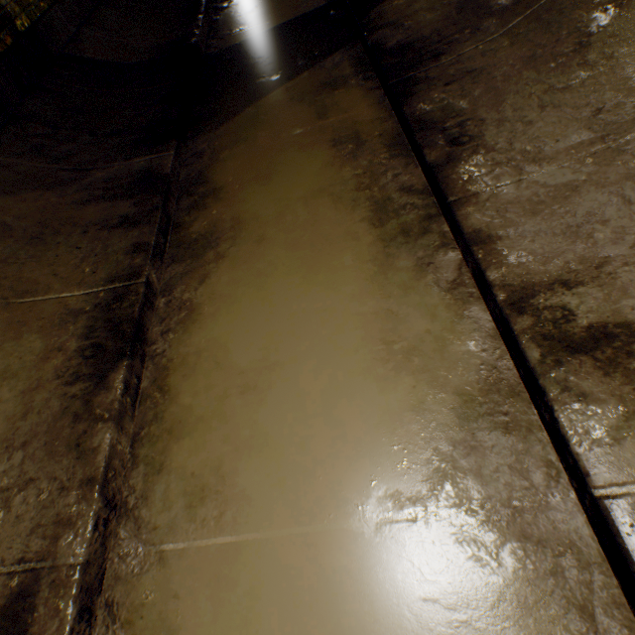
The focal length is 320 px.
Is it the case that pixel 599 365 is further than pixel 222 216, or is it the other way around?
pixel 222 216

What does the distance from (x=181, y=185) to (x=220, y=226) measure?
0.69 metres

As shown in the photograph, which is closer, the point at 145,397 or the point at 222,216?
the point at 145,397

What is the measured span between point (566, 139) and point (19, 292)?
298 centimetres

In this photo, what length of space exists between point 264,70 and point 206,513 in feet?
12.0

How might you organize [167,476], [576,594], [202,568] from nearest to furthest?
1. [576,594]
2. [202,568]
3. [167,476]

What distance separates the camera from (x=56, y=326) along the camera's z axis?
169 cm

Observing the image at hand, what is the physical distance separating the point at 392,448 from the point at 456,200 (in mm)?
1172

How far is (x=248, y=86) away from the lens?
2984mm

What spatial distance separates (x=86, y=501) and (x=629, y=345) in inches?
78.4

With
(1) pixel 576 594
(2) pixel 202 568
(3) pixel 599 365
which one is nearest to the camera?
(1) pixel 576 594

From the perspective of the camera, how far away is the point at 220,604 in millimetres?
1055

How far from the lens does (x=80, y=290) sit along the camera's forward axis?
71.5 inches

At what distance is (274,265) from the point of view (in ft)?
5.79

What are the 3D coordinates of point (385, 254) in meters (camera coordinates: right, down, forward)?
(0.35, -0.32, 1.62)

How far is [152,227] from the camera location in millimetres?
2000

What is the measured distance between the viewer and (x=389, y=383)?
1.29m

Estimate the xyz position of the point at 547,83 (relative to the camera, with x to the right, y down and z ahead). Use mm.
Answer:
(1220, -1241, 1687)

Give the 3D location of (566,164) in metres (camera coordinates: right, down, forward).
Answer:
(1.12, -0.69, 1.43)

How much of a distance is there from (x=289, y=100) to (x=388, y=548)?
121 inches

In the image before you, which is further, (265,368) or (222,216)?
(222,216)

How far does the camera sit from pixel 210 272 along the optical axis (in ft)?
6.09

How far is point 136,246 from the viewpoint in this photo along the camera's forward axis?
1.93m
